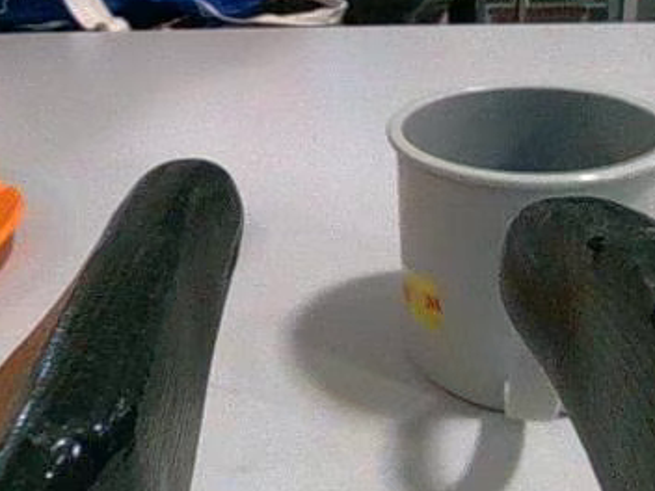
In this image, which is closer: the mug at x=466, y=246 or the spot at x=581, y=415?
The spot at x=581, y=415.
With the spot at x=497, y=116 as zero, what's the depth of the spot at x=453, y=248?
Around -51 millimetres.
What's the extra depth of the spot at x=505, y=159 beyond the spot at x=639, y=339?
Around 197 millimetres.
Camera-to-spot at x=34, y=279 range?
Around 319 millimetres.
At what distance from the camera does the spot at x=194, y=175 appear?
Around 97 millimetres.
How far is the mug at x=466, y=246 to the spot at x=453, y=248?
Around 5 millimetres.
